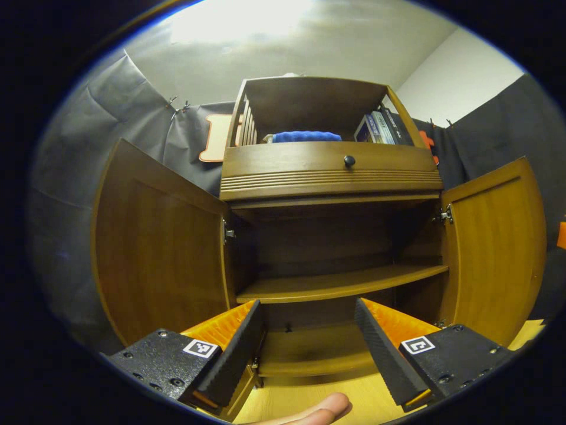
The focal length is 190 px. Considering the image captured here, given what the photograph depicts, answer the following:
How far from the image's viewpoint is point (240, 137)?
0.576 metres

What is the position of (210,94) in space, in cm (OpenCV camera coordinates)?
(-60.2, -102.8, 111.7)

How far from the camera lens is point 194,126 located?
85.1 cm

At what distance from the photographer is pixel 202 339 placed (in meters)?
0.076

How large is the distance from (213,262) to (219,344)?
25.8 centimetres

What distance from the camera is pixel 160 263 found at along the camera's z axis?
0.183m

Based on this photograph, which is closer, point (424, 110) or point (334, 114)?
point (334, 114)

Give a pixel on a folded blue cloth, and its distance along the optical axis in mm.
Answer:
(306, 136), 455 mm

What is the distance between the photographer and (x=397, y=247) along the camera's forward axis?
626 millimetres

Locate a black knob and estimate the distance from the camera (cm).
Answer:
[349,160], 37.9 cm

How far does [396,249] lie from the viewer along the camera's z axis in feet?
2.072

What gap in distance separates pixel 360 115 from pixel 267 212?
72.8 centimetres

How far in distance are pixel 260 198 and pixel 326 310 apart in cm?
58.8

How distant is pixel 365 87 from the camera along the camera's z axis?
562mm

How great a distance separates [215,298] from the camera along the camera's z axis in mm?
288

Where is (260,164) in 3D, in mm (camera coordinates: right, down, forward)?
(-51, -119, 405)

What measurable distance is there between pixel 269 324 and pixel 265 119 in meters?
1.047

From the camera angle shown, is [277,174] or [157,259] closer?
[157,259]

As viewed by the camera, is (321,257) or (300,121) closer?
(321,257)

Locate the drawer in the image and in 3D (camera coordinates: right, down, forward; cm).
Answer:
(283, 165), at (0.0, -11.6, 40.1)
